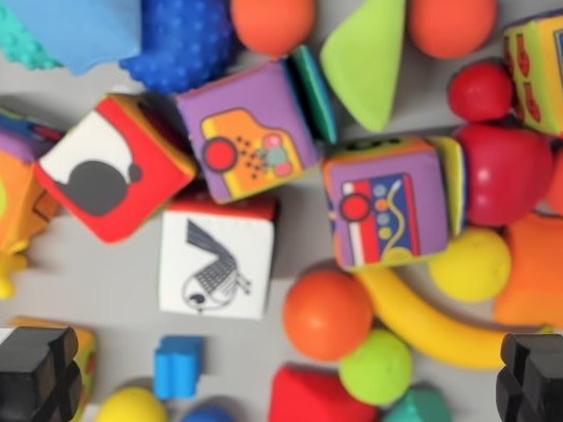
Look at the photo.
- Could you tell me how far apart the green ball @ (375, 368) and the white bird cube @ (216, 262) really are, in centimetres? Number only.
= 15.8
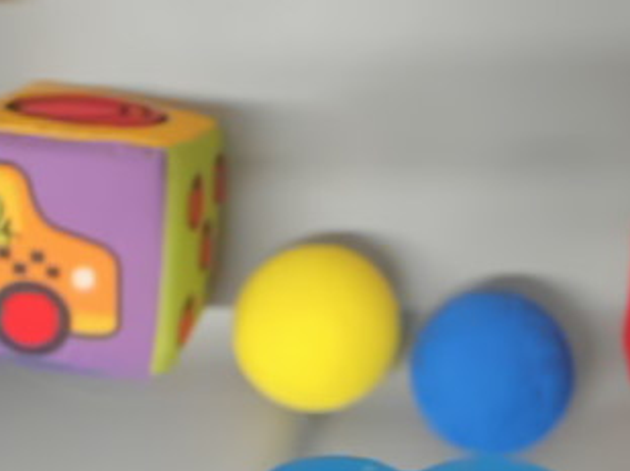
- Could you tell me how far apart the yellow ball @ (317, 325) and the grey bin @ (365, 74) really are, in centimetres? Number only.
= 9.9
